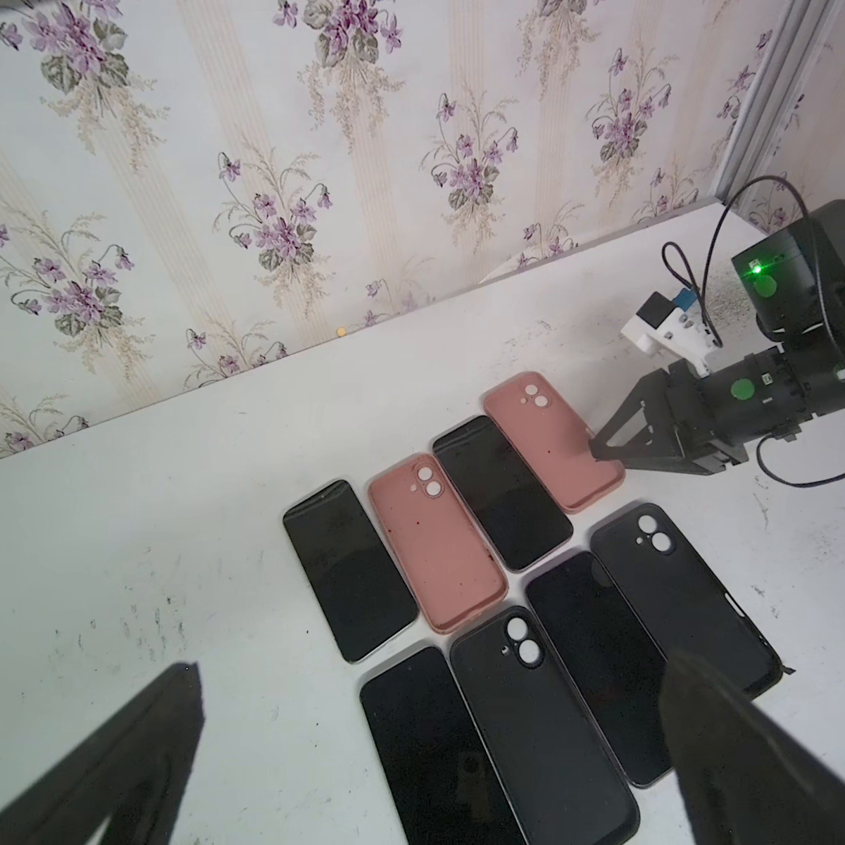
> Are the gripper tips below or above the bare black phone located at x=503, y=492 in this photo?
Below
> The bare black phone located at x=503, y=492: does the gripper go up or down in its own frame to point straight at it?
Down
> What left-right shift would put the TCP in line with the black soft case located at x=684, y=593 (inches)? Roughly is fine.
Right: 8 in
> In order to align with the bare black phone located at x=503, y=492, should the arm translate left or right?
Right
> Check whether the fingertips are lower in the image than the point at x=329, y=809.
No
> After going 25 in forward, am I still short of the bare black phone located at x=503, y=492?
No
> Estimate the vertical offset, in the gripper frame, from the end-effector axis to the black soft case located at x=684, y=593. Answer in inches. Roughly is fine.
Down: 8 in
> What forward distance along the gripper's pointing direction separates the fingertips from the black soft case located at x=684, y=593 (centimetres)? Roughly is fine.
About 22 cm
